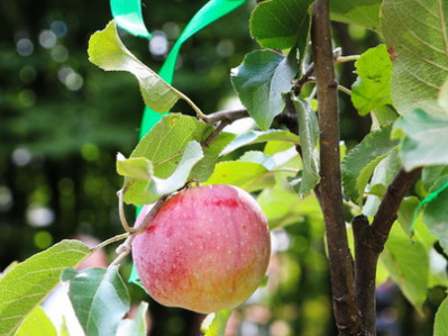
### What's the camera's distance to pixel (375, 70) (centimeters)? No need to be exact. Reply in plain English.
Looking through the camera, pixel (375, 70) is about 69 centimeters away.

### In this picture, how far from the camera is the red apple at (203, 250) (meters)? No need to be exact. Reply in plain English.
The red apple at (203, 250) is at a depth of 0.64 meters.

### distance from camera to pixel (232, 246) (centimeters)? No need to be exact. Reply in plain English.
Pixel (232, 246) is at a depth of 65 centimeters.

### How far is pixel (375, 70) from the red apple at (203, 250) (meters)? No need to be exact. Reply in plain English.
The direct distance between pixel (375, 70) and the red apple at (203, 250) works out to 0.14 meters.

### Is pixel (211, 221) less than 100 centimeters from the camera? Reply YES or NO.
YES

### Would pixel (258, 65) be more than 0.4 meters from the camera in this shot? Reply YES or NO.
YES

